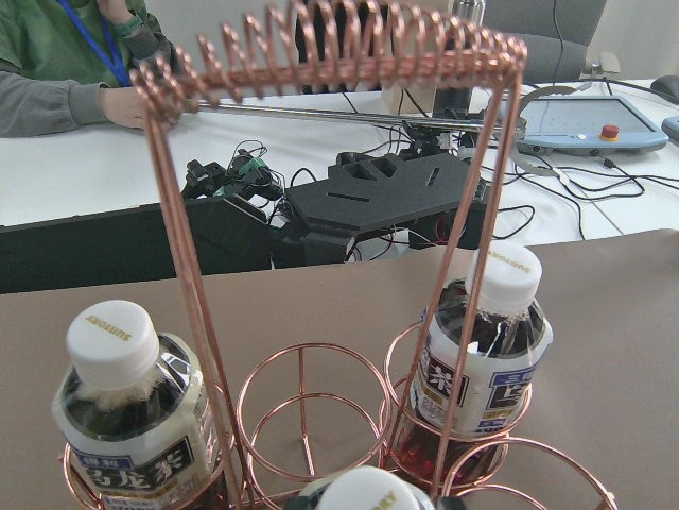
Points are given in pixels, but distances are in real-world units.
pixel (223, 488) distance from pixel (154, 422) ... 10.7 centimetres
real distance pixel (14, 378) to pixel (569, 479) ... 45.3 centimetres
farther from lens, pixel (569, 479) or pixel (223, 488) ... pixel (569, 479)
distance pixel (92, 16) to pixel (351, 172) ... 89.9 centimetres
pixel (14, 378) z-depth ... 41.7 centimetres
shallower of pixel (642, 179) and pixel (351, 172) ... pixel (351, 172)
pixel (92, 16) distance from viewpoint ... 115.5 centimetres
